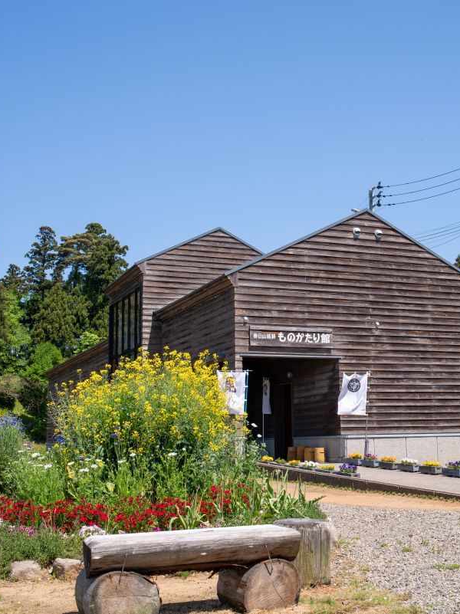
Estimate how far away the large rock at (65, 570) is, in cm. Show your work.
Opposite edges: (52, 567), (82, 567)
True span: about 31.6 cm
Span in the image = 82 - 52 = 30 px
Focal length: about 730 px
Depth = focal length * true span / span in the image = 730 * 31.6 / 30 = 768.9 cm
